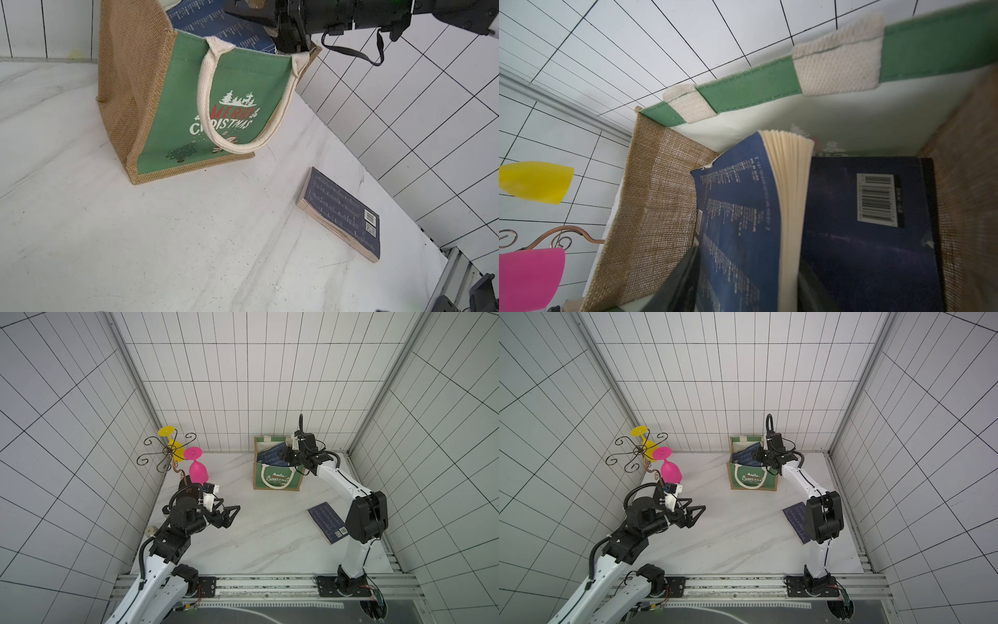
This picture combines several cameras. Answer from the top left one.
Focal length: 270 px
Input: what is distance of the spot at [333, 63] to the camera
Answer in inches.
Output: 33 inches or so.
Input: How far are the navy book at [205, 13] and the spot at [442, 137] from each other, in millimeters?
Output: roughly 618 millimeters
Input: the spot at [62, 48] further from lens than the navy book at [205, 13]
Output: yes
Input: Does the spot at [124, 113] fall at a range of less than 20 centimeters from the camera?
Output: no
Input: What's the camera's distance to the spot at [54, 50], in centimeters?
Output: Close to 50 centimeters.
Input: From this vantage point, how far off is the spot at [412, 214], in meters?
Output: About 0.75 meters.
